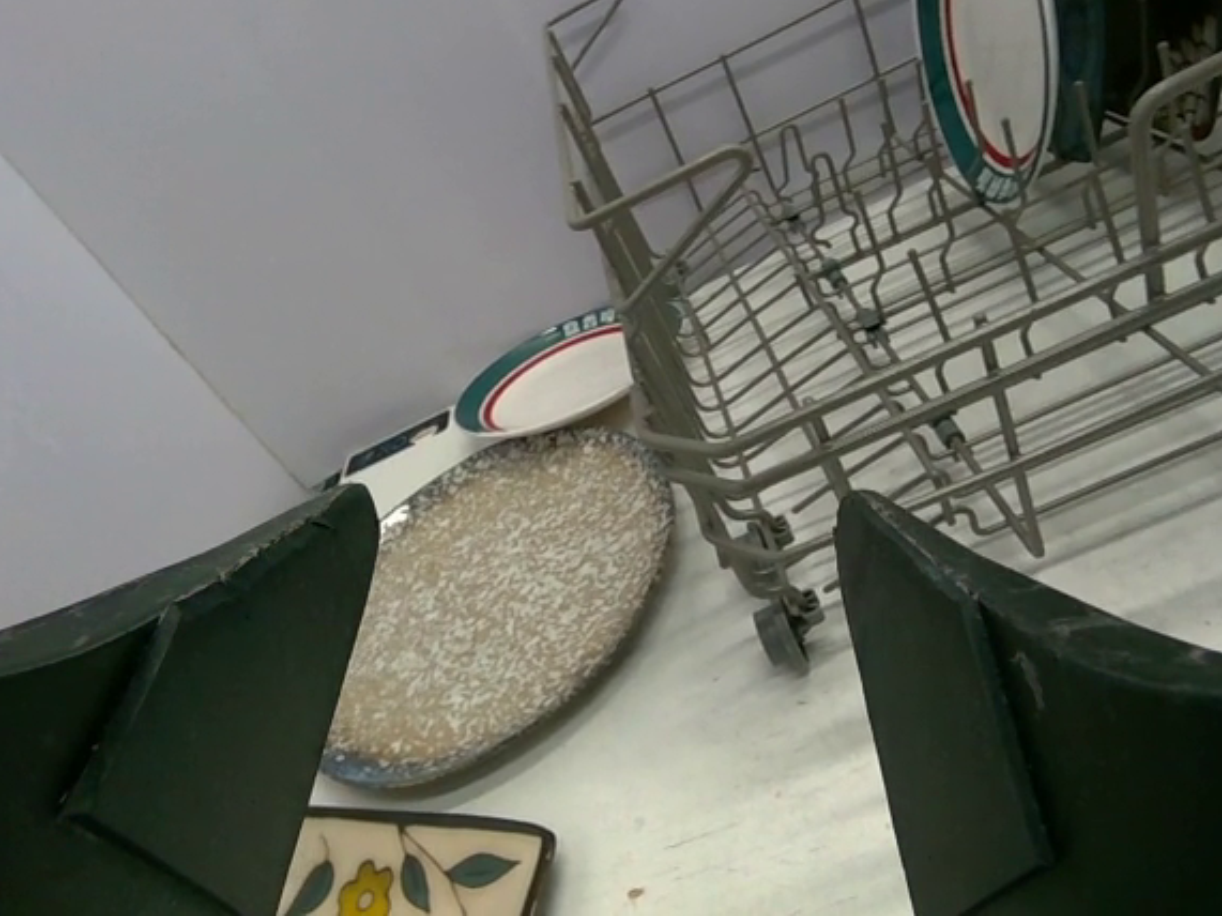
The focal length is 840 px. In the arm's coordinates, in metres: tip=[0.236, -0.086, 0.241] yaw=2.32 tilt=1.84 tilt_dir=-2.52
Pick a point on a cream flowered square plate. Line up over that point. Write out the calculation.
Cream flowered square plate: pixel (360, 863)
Going straight down, the gripper lands: below the picture
Offset right in the picture ≈ -0.243 m
Offset up in the picture ≈ 0.095 m
Picture right, in the arm's axes = (cos(yaw), sin(yaw)) = (cos(2.32), sin(2.32)) = (-0.681, 0.732)
Picture up, in the arm's axes = (-sin(yaw), cos(yaw)) = (-0.732, -0.681)
Move = offset right * picture right + offset up * picture up = -0.243 * (-0.681, 0.732) + 0.095 * (-0.732, -0.681) = (0.096, -0.243) m
New position = tip + move = (0.236, -0.086) + (0.096, -0.243) = (0.332, -0.329) m
Length of the move = sqrt(0.096^2 + (-0.243)^2) = 0.261 m
Lined up before the move (within 0.02 m)? 0.261 >= 0.02, so no
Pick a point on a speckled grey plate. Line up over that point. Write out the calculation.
Speckled grey plate: pixel (523, 561)
Going straight down, the gripper lands: below the picture
Offset right in the picture ≈ -0.178 m
Offset up in the picture ≈ 0.277 m
Picture right, in the arm's axes = (cos(yaw), sin(yaw)) = (cos(2.32), sin(2.32)) = (-0.681, 0.732)
Picture up, in the arm's axes = (-sin(yaw), cos(yaw)) = (-0.732, -0.681)
Move = offset right * picture right + offset up * picture up = -0.178 * (-0.681, 0.732) + 0.277 * (-0.732, -0.681) = (-0.082, -0.319) m
New position = tip + move = (0.236, -0.086) + (-0.082, -0.319) = (0.154, -0.405) m
Length of the move = sqrt((-0.082)^2 + (-0.319)^2) = 0.329 m
Lined up before the move (within 0.02 m)? 0.329 >= 0.02, so no
